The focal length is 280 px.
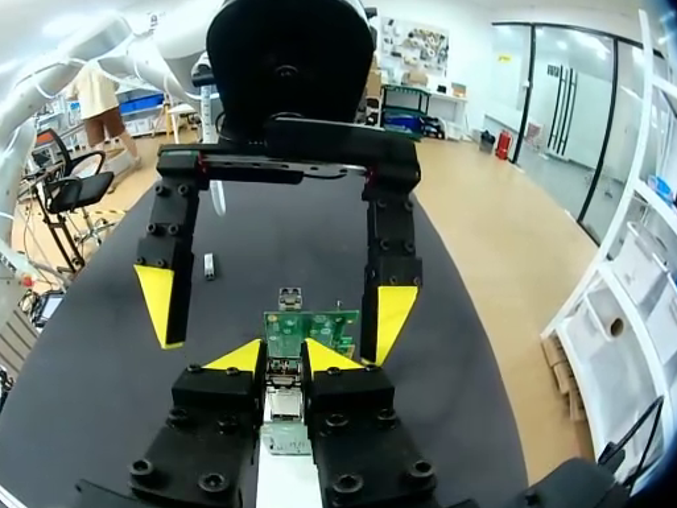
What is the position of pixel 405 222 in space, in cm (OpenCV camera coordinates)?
(3.2, -1.5, 13.0)

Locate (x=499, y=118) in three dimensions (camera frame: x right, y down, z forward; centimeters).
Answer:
(258.9, -202.0, 343.0)

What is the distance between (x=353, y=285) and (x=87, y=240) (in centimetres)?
211.4

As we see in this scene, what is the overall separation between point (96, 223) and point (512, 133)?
508.1cm

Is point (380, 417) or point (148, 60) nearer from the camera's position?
point (380, 417)

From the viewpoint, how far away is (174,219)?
0.115 metres

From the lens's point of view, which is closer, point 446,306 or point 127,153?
point 446,306

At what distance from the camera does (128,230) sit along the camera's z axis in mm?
451

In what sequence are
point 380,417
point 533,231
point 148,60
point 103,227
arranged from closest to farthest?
point 380,417 → point 148,60 → point 103,227 → point 533,231

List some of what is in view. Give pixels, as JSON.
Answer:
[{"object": "module", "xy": [280, 405]}]

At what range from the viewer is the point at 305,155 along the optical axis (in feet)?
0.409

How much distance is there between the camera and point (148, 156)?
273.7cm

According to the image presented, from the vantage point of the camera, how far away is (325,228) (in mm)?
509

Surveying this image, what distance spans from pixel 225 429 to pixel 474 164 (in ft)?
11.777

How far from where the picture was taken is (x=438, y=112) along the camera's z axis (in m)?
3.669

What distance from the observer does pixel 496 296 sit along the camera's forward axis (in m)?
1.414

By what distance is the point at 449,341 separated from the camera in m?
0.339

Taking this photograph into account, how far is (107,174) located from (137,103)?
272.8cm
